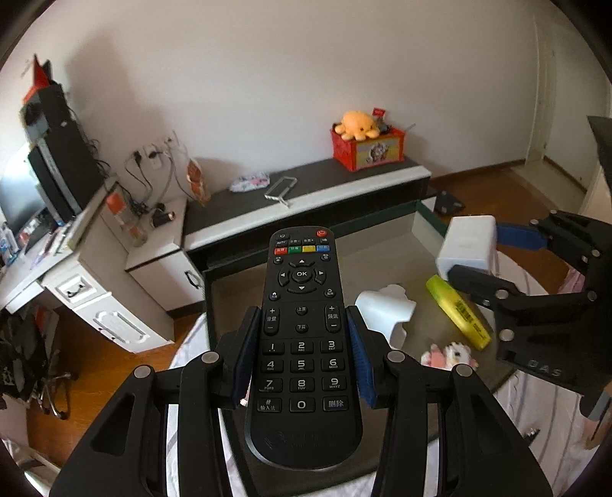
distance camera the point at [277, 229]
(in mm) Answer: about 940 millimetres
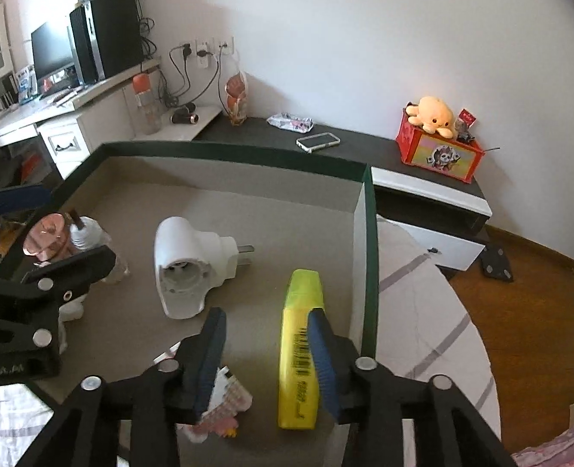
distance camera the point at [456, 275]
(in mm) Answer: about 1072 millimetres
